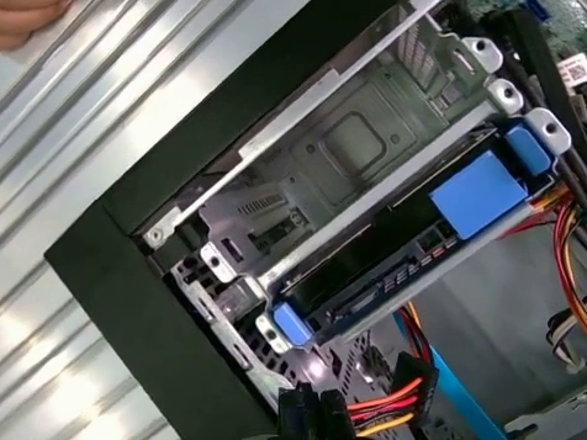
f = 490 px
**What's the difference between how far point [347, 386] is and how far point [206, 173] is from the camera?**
About 3.3 in

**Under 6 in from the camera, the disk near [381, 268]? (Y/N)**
N

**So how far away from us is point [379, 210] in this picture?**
About 7.3 in

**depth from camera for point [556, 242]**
About 9.4 in

